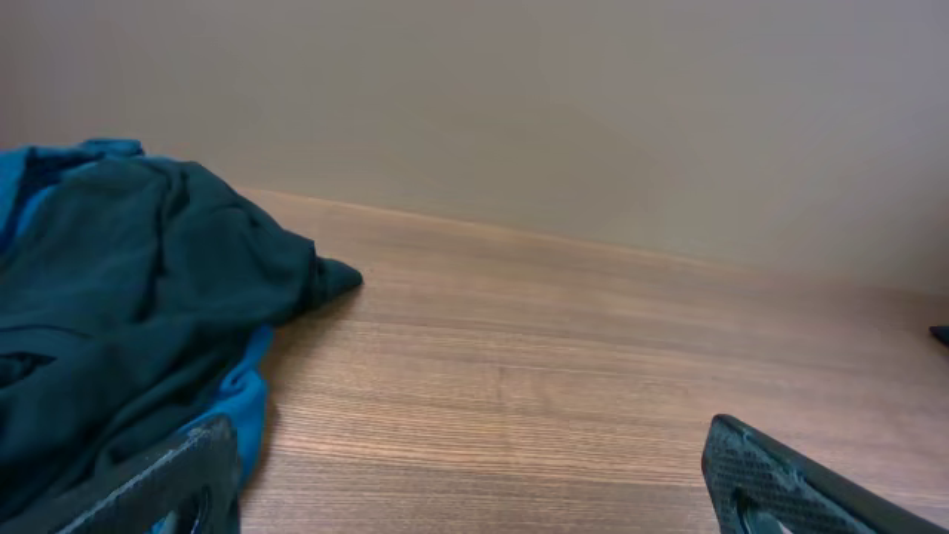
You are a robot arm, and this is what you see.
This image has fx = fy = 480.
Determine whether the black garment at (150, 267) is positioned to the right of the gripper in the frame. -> no
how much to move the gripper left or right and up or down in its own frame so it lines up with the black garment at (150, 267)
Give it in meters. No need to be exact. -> You'd move 0.19 m to the left and 0.05 m down.
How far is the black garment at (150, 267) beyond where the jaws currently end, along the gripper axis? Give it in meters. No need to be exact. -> Estimated 0.19 m.
